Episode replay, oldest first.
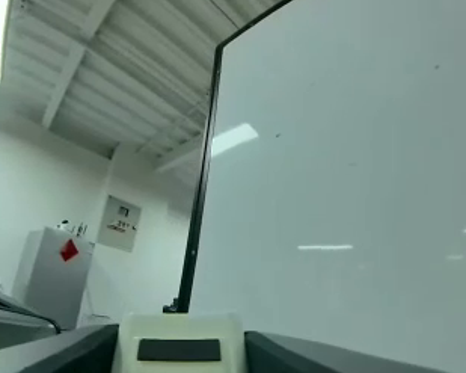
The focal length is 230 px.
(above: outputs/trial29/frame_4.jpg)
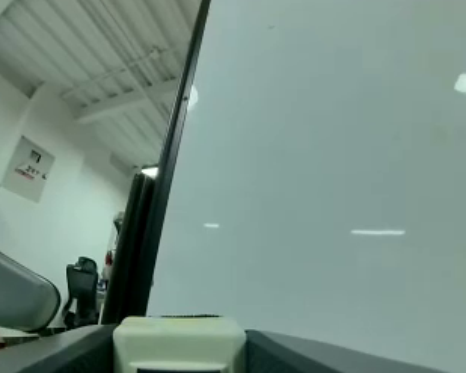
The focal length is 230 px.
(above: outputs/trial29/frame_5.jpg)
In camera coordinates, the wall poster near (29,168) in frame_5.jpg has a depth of 1.76 m.
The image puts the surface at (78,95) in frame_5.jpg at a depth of 2.25 m.
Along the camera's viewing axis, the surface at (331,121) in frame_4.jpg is 0.22 m out.
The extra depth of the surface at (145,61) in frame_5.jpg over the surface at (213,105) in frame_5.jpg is 1.68 m.
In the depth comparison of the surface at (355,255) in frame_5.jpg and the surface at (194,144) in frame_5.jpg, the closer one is the surface at (355,255) in frame_5.jpg.
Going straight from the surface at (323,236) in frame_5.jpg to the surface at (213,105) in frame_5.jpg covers 0.19 m.
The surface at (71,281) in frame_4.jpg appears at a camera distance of 1.49 m.
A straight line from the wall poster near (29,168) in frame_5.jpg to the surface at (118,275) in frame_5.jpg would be 2.52 m long.
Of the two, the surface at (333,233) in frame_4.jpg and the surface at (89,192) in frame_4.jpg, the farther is the surface at (89,192) in frame_4.jpg.
